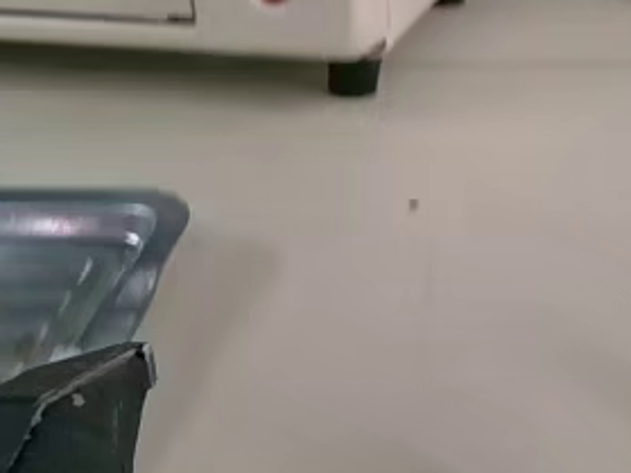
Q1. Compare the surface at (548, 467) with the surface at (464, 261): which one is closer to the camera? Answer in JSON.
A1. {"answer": "surface at (548, 467)"}

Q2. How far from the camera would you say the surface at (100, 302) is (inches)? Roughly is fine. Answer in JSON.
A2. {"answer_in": 8}

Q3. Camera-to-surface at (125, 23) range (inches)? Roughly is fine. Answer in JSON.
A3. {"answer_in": 12}

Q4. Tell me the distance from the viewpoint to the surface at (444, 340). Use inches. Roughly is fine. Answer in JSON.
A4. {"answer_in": 7}

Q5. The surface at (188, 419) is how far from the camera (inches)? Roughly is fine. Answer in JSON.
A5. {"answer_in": 7}

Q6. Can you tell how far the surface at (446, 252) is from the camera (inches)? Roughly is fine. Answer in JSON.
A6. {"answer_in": 8}

